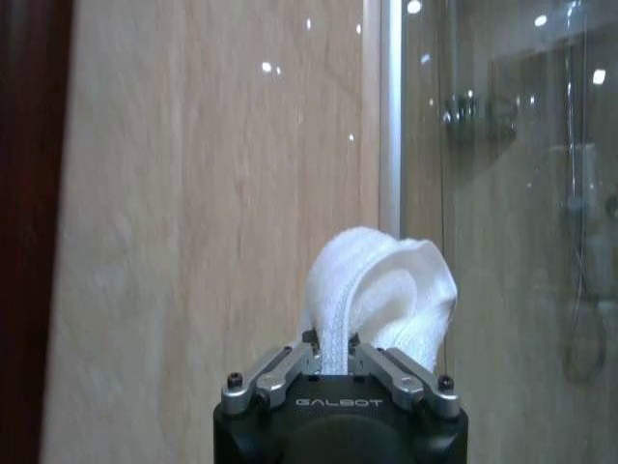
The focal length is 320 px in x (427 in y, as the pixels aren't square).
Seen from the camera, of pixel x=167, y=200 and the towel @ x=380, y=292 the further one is pixel x=167, y=200.
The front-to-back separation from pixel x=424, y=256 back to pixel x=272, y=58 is 11.6 centimetres.
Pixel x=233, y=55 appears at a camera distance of 30.6 centimetres.
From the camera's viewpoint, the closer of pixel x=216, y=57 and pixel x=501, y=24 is pixel x=216, y=57.
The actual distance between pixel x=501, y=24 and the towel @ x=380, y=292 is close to 54.4 centimetres.
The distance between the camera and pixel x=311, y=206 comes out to 40.9 centimetres.
